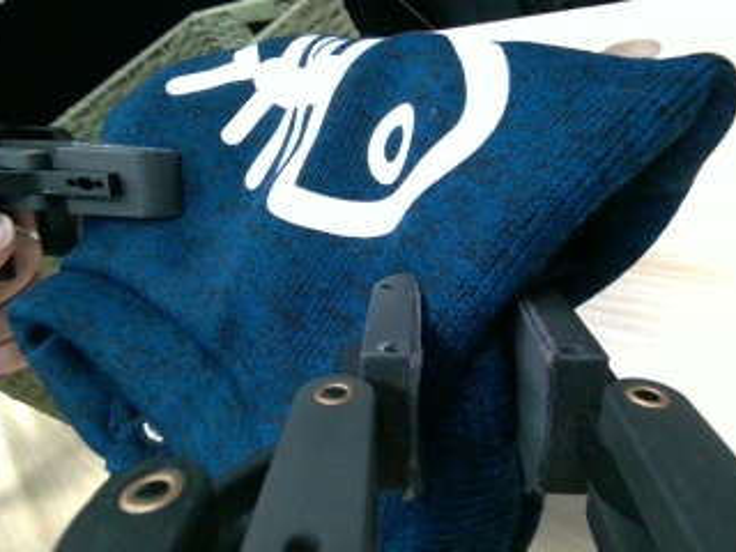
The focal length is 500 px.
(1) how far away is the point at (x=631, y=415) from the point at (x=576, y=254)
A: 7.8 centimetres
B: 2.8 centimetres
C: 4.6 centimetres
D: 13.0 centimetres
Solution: C: 4.6 centimetres
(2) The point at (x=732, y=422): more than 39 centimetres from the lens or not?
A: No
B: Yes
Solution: A: No
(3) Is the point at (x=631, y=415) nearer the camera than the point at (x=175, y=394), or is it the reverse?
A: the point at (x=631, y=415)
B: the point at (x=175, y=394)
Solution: A: the point at (x=631, y=415)
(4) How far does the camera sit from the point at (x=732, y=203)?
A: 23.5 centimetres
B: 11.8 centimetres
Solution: A: 23.5 centimetres
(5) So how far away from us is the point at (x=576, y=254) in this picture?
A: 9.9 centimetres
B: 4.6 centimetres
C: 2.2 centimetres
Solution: A: 9.9 centimetres
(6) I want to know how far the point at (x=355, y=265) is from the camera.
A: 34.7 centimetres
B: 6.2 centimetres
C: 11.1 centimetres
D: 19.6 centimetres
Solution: C: 11.1 centimetres
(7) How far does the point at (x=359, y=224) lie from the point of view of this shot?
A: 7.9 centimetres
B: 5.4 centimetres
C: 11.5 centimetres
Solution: C: 11.5 centimetres
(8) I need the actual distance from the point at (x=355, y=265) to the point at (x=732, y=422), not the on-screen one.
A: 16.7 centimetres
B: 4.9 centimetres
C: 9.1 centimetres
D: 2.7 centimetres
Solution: A: 16.7 centimetres
